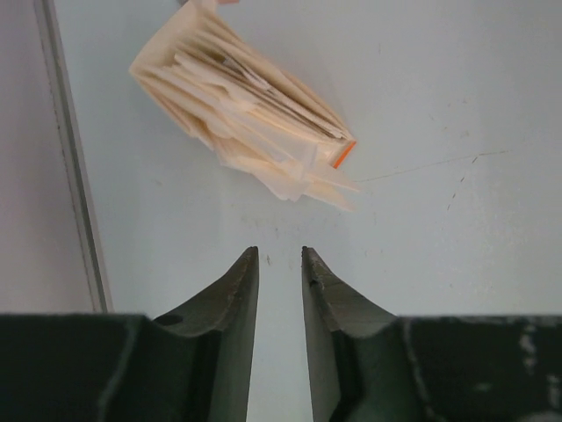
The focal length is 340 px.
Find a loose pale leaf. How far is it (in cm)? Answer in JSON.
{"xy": [303, 181], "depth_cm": 21.6}
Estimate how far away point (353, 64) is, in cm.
29.9
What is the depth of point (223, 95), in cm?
21.1
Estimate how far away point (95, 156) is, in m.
0.340
